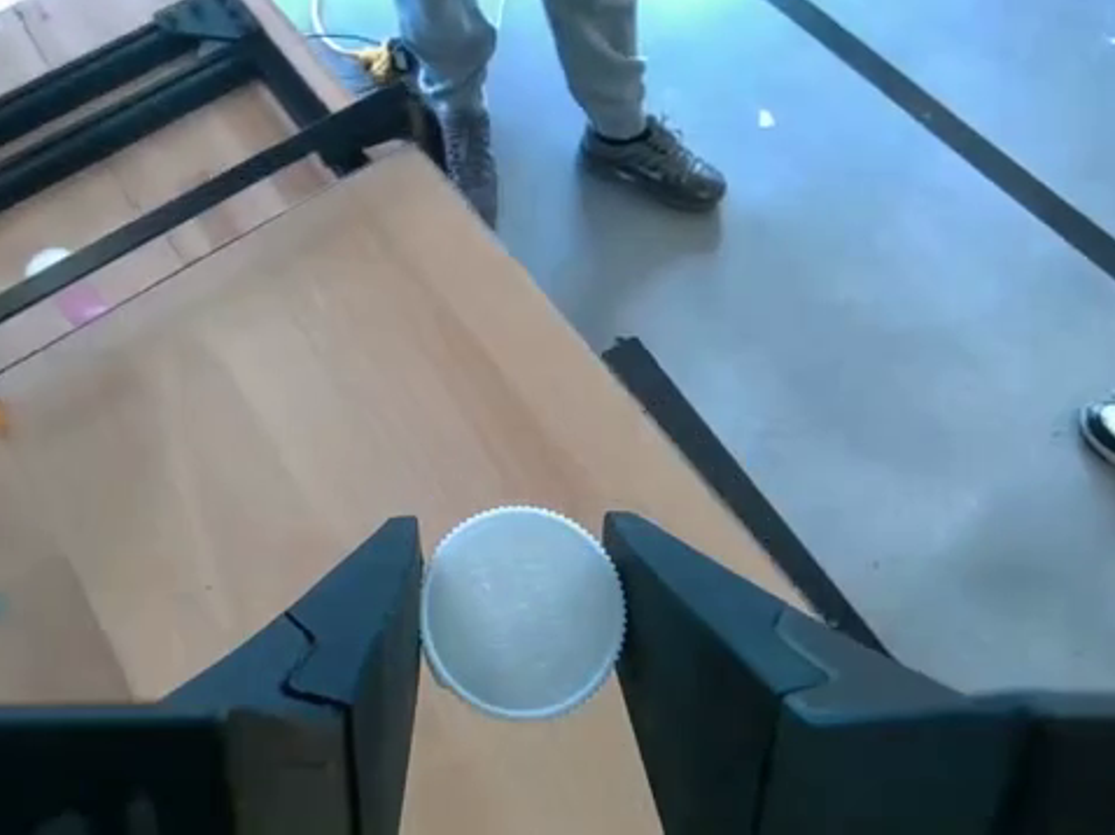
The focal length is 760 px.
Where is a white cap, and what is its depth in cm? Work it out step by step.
Location: (521, 577)
Opposite edges: (522, 507), (522, 719)
Size in pixels = 719 − 507 = 212 px
Physical size ≈ 2.6 cm
Distance = focal length × physical size ÷ size in pixels = 760 × 2.6 ÷ 212 = 9.3 cm
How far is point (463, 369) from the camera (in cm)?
27.6
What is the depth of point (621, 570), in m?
0.09
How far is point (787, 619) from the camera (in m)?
0.07
